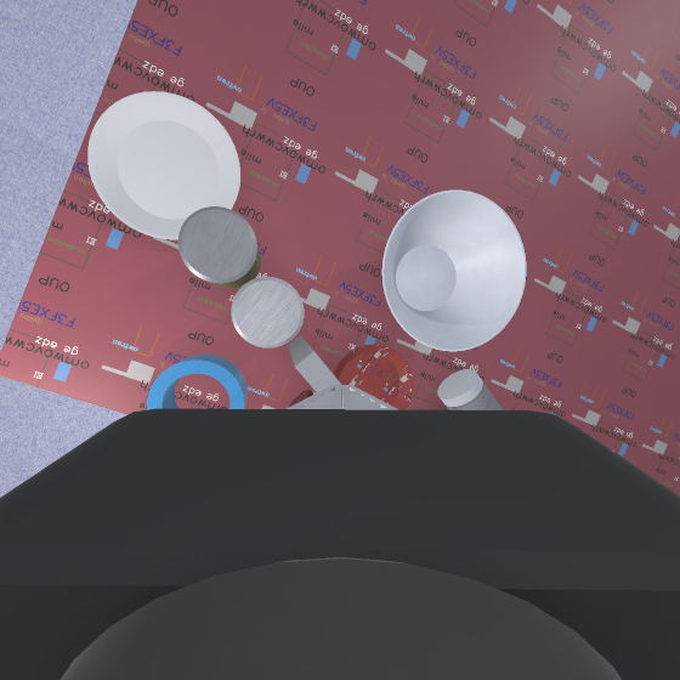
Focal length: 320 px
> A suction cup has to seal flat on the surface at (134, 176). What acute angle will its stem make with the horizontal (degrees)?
about 90°
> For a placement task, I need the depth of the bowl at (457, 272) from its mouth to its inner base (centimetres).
about 8.2 cm
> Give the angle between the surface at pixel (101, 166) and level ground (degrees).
about 20°
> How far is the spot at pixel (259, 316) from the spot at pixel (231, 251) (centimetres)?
about 6.8 cm
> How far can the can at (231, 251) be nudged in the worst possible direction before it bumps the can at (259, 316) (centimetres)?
about 0.7 cm
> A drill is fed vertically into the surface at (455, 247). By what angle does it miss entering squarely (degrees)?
about 57°
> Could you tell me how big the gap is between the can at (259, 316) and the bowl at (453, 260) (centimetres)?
about 9.7 cm
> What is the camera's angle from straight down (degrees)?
about 13°
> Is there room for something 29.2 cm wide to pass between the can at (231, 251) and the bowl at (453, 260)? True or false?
false
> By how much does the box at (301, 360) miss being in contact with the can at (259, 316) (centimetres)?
about 1.4 cm
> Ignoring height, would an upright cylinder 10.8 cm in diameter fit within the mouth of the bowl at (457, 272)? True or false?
true
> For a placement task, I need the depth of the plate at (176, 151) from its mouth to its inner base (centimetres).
about 0.9 cm
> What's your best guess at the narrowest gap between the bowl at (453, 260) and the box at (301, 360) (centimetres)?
about 9.8 cm
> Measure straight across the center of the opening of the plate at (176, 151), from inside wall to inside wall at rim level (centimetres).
about 16.4 cm
